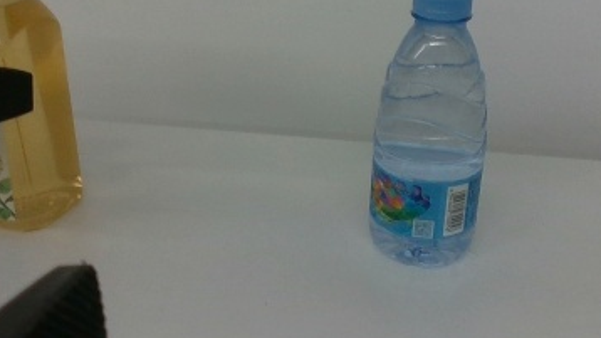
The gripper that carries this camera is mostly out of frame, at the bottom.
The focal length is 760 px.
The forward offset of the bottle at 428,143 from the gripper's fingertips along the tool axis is 30.8cm.
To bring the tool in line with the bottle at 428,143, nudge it right.
